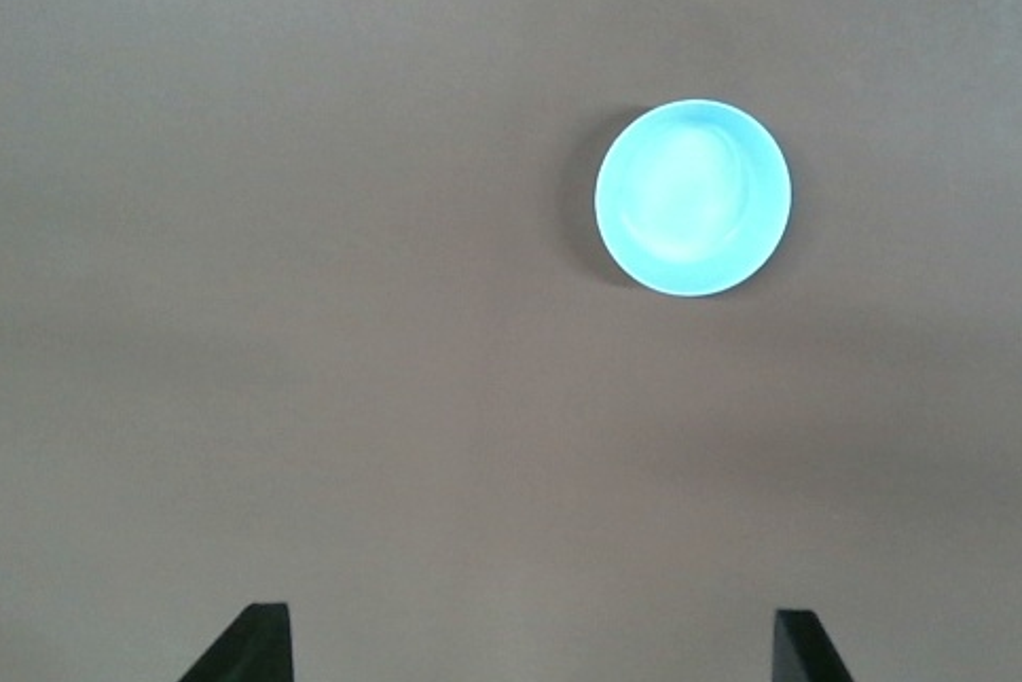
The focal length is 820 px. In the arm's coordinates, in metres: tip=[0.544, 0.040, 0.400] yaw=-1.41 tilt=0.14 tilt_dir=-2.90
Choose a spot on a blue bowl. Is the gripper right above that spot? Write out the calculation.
Blue bowl: at (695, 178)
Going straight down, the gripper lands at: (564, 268)
Error right in the picture ≈ 0.087 m
Error up in the picture ≈ 0.059 m
Picture right, in the arm's axes = (cos(yaw), sin(yaw)) = (cos(-1.41), sin(-1.41)) = (0.160, -0.987)
Picture up, in the arm's axes = (-sin(yaw), cos(yaw)) = (0.987, 0.160)
Move = error right × picture right + error up × picture up = 0.087 × (0.160, -0.987) + 0.059 × (0.987, 0.160) = (0.072, -0.076) m
Target = tip + move = (0.544, 0.040) + (0.072, -0.076) = (0.616, -0.036) m
Distance to move = √(0.072² + (-0.076)²) = 0.105 m
Lined up (within 0.02 m)? 0.105 ≥ 0.02, so no
